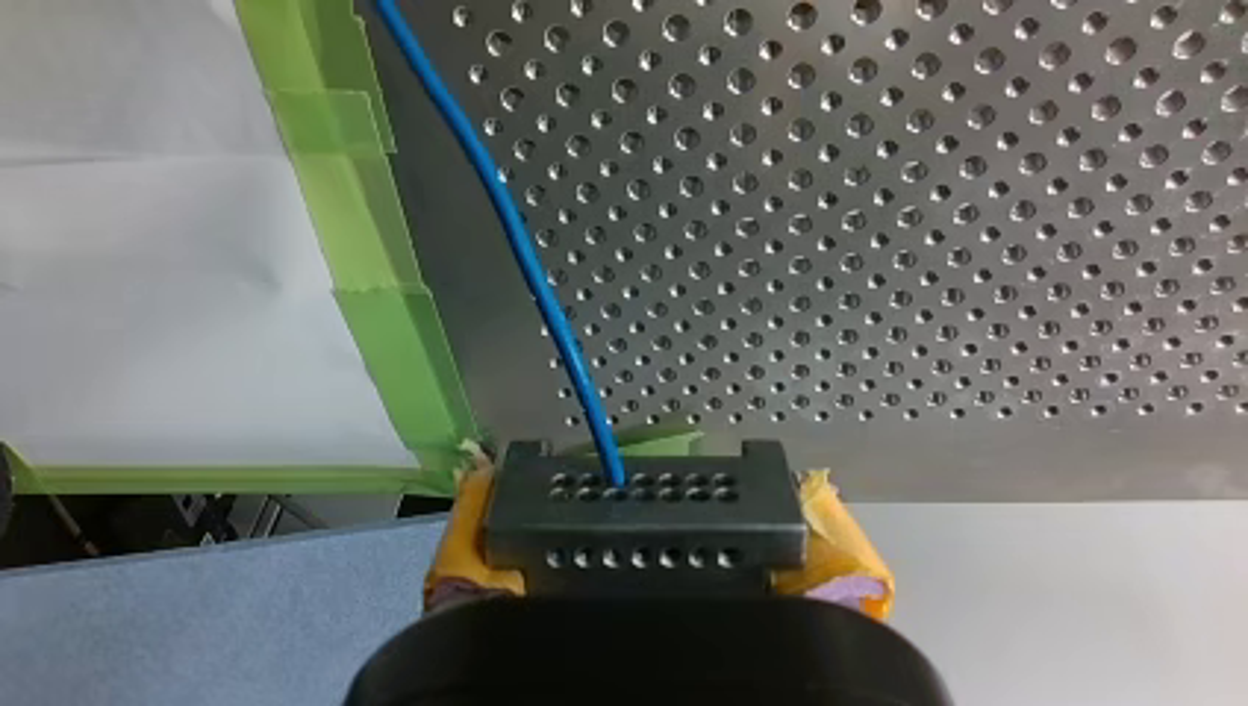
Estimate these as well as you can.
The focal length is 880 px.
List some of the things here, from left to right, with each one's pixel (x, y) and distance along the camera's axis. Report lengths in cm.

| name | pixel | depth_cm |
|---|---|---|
| white paper sheet | [166, 286] | 40.4 |
| perforated metal plate | [919, 248] | 34.5 |

